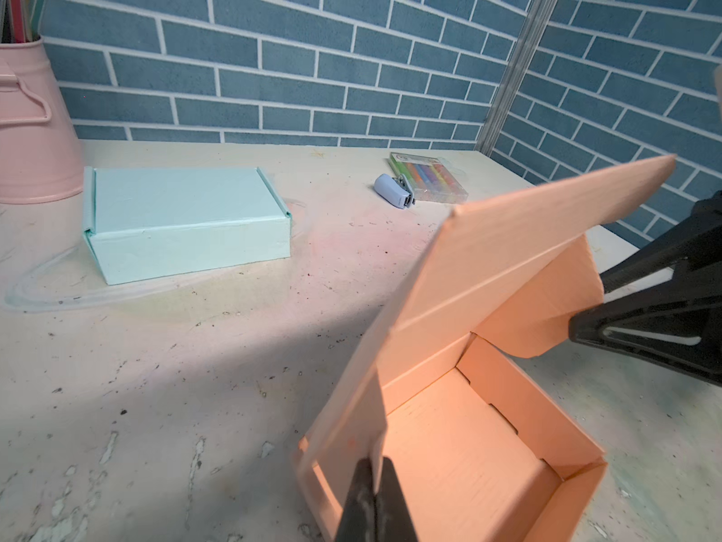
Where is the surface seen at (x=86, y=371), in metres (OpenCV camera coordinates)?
(-0.176, 0.060, 0.198)

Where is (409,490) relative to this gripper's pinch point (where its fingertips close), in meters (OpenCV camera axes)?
(0.027, 0.068, 0.087)

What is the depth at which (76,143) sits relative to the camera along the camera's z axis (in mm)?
331

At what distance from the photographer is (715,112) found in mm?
497

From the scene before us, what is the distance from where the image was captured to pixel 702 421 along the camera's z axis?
263 mm

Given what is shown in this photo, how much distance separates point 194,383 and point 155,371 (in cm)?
2.8

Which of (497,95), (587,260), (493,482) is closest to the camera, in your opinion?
(587,260)

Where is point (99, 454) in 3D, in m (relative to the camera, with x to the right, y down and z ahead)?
(-0.144, 0.094, 0.165)

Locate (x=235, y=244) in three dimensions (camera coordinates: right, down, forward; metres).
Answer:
(-0.115, -0.021, 0.287)

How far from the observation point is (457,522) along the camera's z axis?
0.168 meters

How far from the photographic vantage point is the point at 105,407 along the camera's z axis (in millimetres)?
184

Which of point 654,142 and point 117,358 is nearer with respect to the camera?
point 117,358

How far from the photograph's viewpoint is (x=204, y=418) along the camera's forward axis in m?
0.188

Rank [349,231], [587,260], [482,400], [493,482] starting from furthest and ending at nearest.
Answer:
1. [349,231]
2. [482,400]
3. [493,482]
4. [587,260]

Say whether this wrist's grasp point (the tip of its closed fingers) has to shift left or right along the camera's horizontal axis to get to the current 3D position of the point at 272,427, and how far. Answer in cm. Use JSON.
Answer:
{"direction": "left", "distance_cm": 5.9}

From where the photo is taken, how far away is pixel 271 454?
0.586 ft

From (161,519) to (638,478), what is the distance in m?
0.317

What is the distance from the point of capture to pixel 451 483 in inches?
7.23

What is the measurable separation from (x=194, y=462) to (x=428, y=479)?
14.1 cm

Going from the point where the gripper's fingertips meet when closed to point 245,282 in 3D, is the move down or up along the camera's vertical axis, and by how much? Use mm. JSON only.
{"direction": "up", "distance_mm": 46}

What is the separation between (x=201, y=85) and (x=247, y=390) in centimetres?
46.2

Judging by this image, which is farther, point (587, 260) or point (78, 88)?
point (78, 88)

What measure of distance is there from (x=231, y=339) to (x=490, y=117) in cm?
84.1

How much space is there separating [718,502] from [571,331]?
0.684ft

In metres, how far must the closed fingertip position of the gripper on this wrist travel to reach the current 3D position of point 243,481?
0.115

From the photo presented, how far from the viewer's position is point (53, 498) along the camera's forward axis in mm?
147

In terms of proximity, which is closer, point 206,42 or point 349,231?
point 349,231
